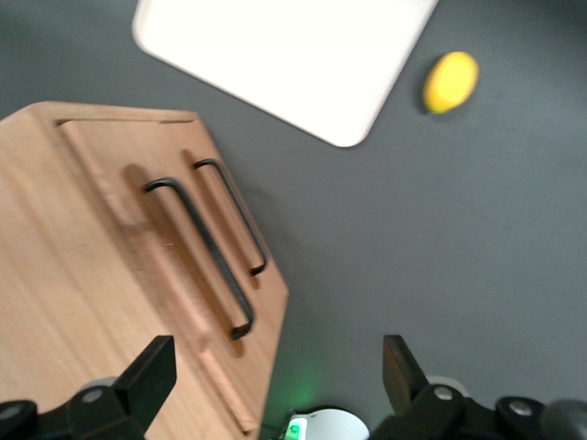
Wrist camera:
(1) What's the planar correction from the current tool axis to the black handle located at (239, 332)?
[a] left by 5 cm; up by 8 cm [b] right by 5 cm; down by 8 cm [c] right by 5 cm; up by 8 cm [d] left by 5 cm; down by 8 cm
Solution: [d] left by 5 cm; down by 8 cm
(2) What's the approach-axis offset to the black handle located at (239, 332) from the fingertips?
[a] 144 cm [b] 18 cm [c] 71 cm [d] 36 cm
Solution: [b] 18 cm
